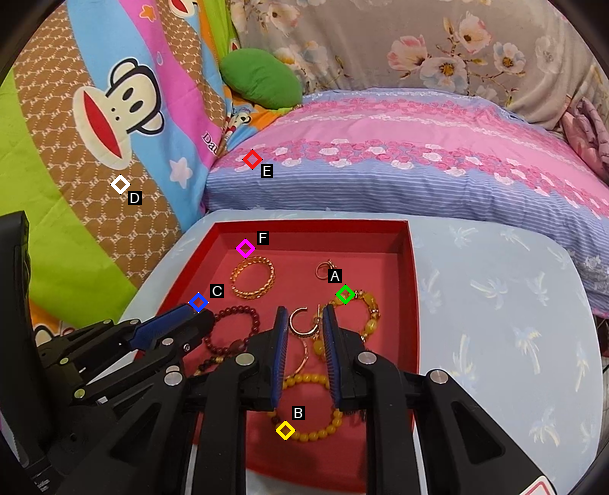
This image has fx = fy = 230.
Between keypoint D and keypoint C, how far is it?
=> Approximately 23.5 cm.
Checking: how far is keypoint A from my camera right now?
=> About 23.5 cm.
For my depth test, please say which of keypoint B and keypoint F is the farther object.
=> Probably keypoint F.
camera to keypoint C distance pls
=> It's 26.7 cm away.
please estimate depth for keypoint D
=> About 27.6 cm from the camera.
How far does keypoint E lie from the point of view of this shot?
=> Approximately 46.0 cm.
